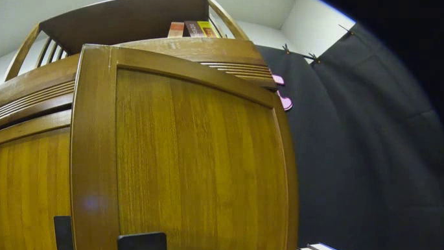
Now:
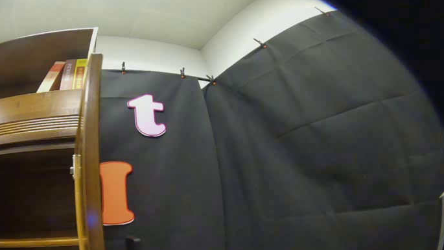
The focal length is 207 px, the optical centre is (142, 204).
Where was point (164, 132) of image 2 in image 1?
[291, 106]
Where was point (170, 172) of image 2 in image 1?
[305, 152]
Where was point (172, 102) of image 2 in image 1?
[289, 77]
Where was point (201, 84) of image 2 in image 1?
[308, 62]
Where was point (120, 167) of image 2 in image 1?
hidden
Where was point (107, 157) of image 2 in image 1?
hidden
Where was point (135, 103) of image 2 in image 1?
hidden
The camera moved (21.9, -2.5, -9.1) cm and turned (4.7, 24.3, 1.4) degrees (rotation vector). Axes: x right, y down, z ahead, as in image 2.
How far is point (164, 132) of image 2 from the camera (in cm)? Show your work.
In image 1: (291, 106)
Lens distortion: too large to triangulate
Depth by eye ≈ 101.9 cm
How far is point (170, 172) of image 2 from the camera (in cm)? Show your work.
In image 1: (305, 152)
Lens distortion: too large to triangulate
Depth by eye ≈ 99.5 cm
